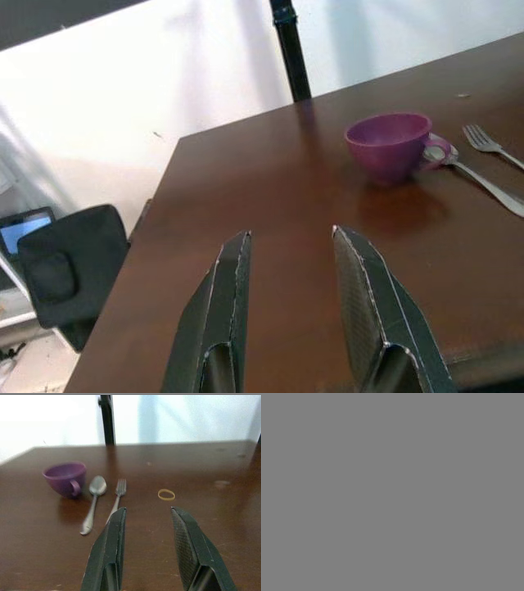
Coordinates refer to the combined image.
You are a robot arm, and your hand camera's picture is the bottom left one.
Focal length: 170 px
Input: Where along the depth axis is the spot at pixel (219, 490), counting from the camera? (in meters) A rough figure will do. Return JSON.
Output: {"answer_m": 0.39}
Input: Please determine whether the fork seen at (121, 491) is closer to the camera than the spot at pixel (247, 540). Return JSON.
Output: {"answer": false}
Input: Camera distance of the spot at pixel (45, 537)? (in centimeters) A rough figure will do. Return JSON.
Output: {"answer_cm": 29}
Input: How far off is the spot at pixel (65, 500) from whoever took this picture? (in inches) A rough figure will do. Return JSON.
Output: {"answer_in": 15}
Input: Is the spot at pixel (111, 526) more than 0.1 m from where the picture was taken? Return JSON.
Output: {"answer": false}
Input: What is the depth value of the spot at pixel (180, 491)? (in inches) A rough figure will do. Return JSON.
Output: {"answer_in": 15}
